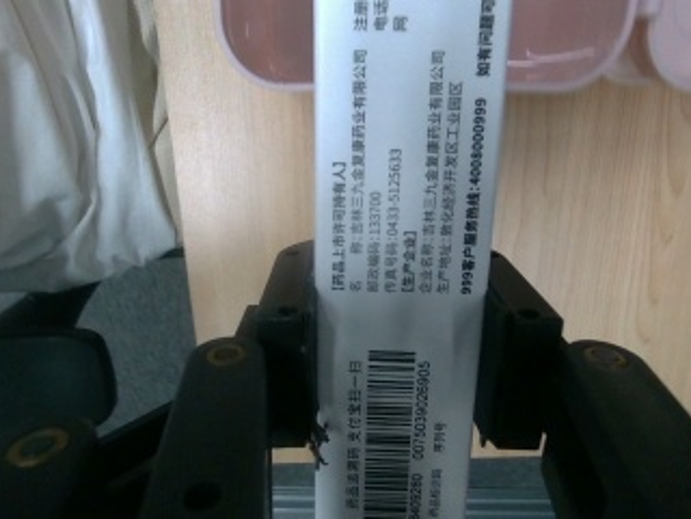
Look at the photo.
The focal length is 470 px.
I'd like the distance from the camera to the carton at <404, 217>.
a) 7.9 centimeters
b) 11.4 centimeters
a
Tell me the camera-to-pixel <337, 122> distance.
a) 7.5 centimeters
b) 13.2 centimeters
a
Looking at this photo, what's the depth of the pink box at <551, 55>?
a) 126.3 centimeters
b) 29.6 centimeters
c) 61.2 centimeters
b
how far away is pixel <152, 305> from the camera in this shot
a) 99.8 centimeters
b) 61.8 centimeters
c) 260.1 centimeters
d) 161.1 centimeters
a
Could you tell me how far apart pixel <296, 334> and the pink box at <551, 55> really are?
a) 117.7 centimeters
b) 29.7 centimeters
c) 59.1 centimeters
b
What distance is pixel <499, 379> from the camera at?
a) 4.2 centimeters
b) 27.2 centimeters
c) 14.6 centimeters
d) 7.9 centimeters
d
